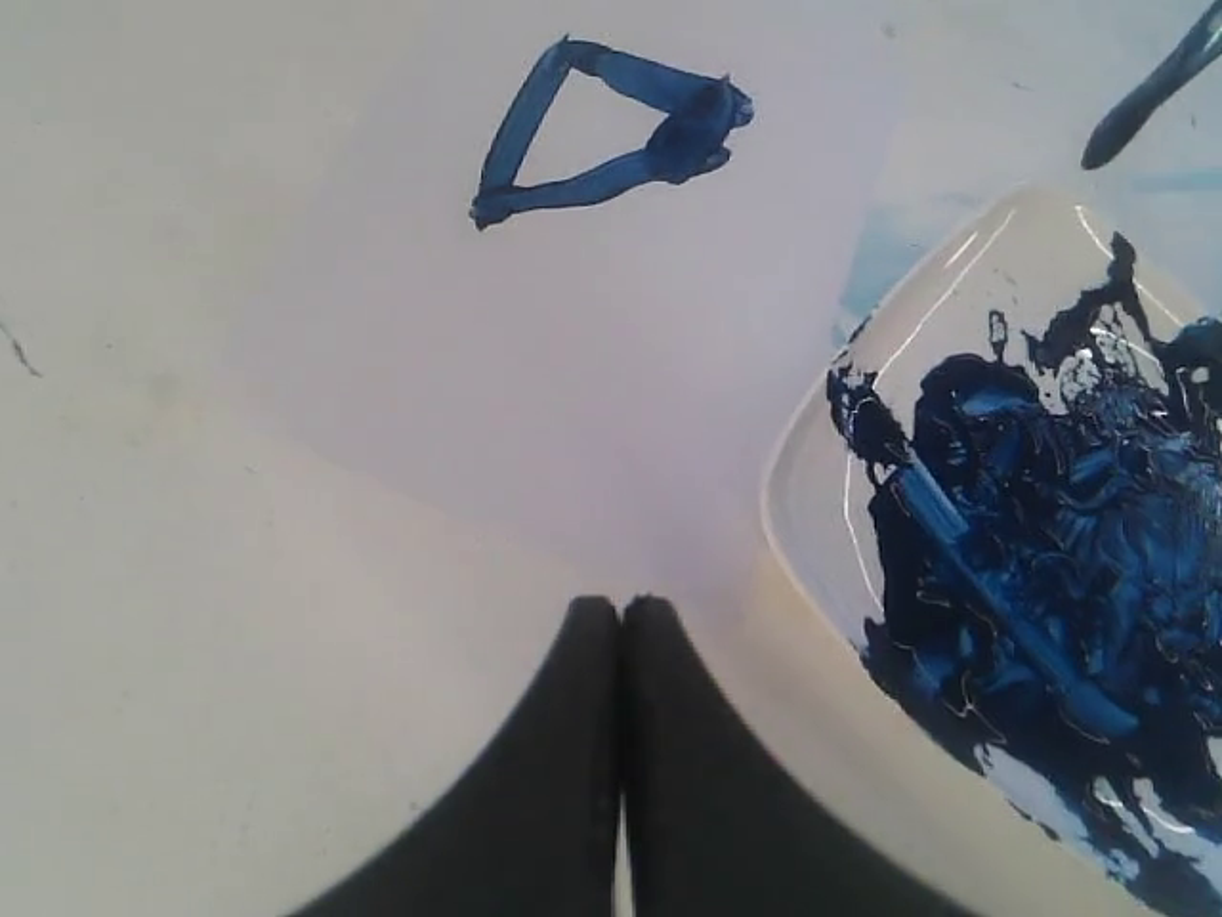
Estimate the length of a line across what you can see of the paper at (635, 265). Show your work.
Real span: about 20.9 cm
Endpoints: (349, 157), (831, 339)
Span in pixels = sqrt((831 - 349)^2 + (339 - 157)^2) = 515 px
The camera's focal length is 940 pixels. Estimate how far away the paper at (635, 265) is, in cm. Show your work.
Depth = focal length * real span / span in pixels = 940 * 20.9 / 515 = 38.1 cm
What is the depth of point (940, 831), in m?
0.33
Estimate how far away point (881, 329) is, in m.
0.38
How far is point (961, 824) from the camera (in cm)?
33.4
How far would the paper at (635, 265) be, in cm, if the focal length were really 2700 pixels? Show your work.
Depth = focal length * real span / span in pixels = 2700 * 20.9 / 515 = 109.6 cm
